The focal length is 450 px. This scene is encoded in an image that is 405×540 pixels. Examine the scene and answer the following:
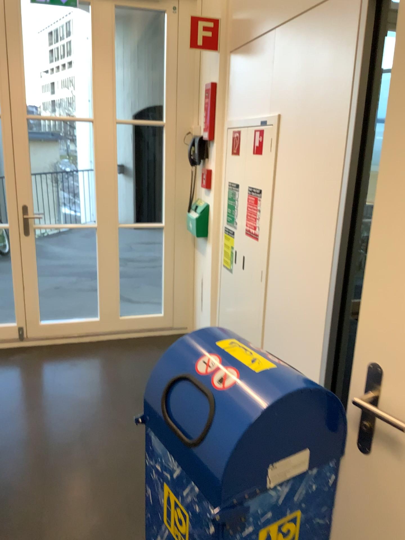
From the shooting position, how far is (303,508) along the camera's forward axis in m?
1.07

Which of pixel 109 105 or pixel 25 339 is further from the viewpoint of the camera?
pixel 25 339

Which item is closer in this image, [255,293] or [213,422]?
[213,422]

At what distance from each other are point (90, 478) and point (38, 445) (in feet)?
1.32

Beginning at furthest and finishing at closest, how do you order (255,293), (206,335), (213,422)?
(255,293), (206,335), (213,422)

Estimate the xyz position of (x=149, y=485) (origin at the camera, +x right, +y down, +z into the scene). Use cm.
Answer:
(-15, 62, 128)

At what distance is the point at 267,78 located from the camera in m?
2.31

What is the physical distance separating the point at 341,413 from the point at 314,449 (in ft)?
0.49

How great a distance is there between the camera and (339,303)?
1.83m

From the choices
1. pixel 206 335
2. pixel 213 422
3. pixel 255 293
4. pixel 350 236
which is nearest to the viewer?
pixel 213 422

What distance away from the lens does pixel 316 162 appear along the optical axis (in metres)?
1.89

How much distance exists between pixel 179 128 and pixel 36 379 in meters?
2.10

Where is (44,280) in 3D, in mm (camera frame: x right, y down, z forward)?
(-1719, 180, 4938)

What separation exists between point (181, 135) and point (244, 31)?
1075 mm

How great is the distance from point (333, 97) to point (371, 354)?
1.12 meters

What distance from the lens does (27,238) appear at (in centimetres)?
340

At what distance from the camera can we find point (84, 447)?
7.81 feet

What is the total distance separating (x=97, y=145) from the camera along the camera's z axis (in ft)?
10.9

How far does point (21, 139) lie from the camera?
3254mm

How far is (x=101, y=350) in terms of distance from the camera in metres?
3.53

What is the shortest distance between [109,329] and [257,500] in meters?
2.86

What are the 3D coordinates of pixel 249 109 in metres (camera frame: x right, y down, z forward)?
(0.27, -0.88, 2.57)

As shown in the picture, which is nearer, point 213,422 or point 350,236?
point 213,422
